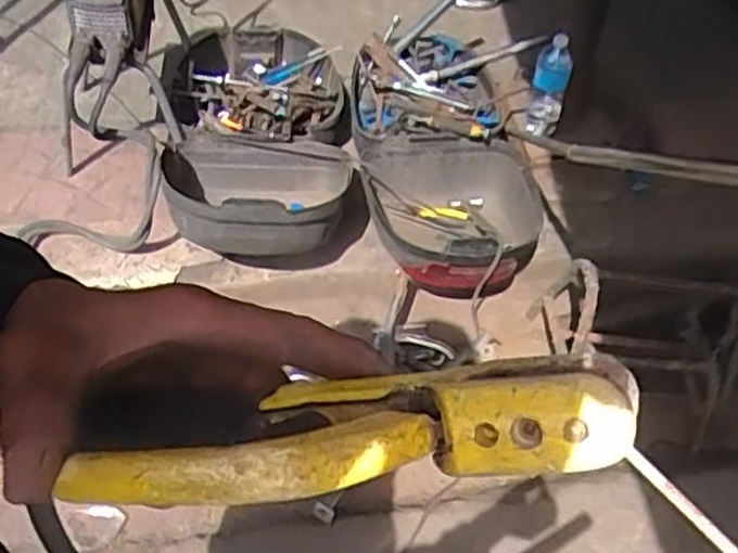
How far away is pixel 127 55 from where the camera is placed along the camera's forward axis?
4.603 feet

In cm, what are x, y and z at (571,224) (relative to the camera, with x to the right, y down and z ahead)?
(46.6, -11.9, 179.5)

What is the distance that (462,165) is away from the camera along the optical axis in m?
1.712

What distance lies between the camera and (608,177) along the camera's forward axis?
5.896ft

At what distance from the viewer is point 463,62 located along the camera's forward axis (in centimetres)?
182.9

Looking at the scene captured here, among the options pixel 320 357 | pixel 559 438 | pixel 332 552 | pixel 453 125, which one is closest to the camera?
pixel 559 438

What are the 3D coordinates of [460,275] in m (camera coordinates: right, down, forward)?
(0.180, -0.001, 1.526)

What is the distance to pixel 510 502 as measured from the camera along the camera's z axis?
1.468 metres

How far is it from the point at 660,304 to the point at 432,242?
1.622 ft

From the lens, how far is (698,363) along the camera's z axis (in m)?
1.488

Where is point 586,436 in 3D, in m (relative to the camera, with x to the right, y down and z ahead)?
(0.062, 0.045, 0.221)

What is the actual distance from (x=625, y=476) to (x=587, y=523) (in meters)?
0.133

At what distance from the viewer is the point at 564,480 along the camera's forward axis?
59.40 inches

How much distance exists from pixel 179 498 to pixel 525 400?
103 mm

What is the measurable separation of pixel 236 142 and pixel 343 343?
1410 millimetres

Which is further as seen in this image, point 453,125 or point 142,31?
point 453,125

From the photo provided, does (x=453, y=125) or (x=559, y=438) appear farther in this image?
(x=453, y=125)

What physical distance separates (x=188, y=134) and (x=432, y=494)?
0.879 meters

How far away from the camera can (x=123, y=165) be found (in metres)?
1.656

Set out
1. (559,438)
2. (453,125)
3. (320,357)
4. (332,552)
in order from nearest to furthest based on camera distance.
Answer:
(559,438) → (320,357) → (332,552) → (453,125)

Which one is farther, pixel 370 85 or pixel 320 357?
pixel 370 85

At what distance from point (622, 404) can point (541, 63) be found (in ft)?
5.281

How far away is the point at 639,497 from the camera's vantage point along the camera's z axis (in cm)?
145.3
